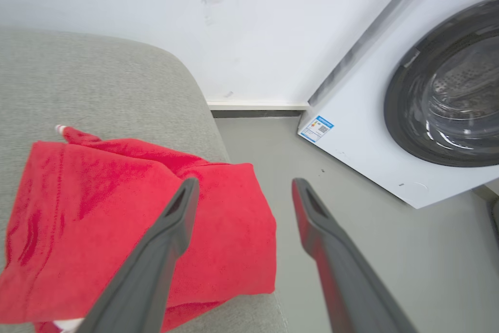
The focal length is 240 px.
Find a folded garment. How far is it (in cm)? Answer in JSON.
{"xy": [127, 227], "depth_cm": 17.7}
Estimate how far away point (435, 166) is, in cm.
81.6
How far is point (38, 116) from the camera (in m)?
0.22
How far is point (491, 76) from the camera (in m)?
0.60
